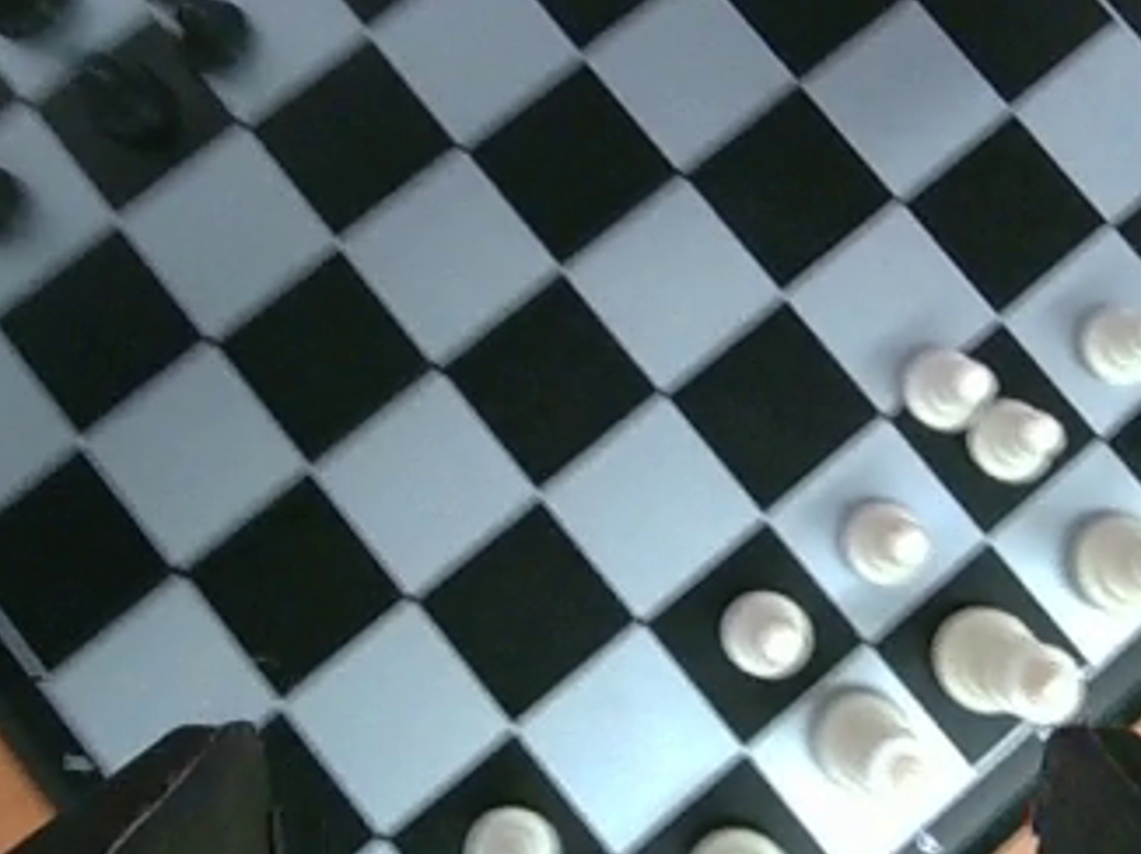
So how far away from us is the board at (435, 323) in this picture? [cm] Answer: 27.4 centimetres
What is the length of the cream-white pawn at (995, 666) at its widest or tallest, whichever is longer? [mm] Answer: 28 millimetres
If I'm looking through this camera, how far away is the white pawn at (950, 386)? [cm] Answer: 26.9 centimetres
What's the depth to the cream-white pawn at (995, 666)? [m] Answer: 0.251 metres
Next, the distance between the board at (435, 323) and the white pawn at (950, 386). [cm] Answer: 10.2 centimetres
